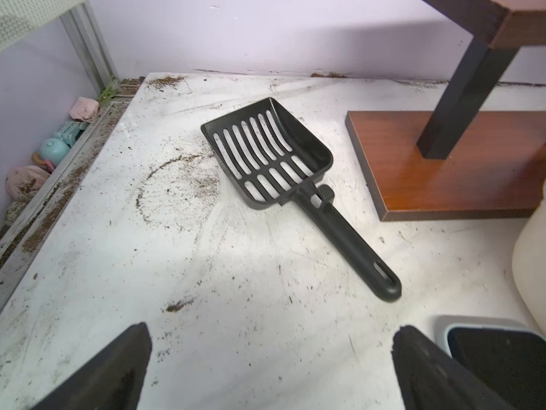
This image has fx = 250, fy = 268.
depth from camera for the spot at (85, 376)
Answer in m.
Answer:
It's roughly 0.068 m from the lens.
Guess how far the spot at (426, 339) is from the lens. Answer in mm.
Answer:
Roughly 89 mm.
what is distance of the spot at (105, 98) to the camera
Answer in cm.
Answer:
It's about 37.9 cm away.
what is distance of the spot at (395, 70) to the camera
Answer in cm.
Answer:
Approximately 40.1 cm.
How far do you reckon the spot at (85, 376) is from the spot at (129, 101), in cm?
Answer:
About 39.1 cm, straight-line.
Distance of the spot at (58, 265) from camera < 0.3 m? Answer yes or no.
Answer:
Yes
